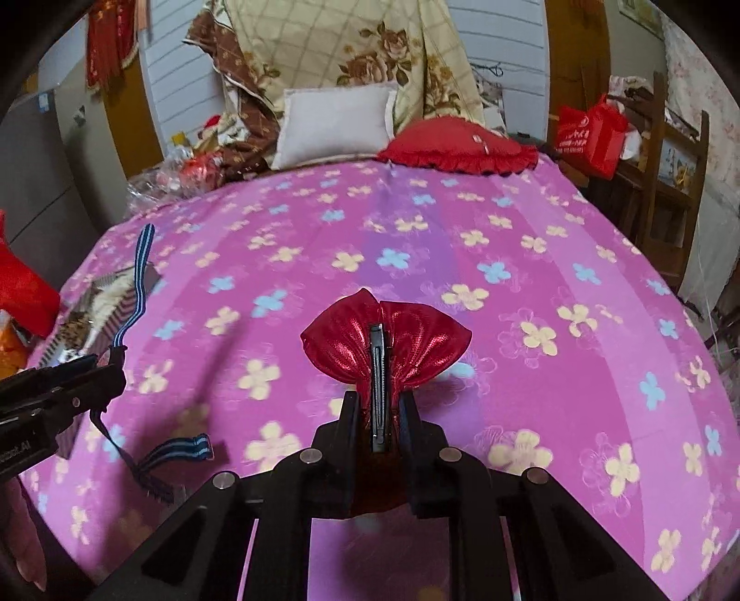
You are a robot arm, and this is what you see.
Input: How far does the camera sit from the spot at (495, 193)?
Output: Approx. 441 millimeters.
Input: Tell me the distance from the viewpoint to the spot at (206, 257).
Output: Approx. 384 millimeters.
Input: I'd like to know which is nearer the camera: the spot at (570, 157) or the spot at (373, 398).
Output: The spot at (373, 398).
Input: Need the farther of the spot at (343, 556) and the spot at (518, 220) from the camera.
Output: The spot at (518, 220).
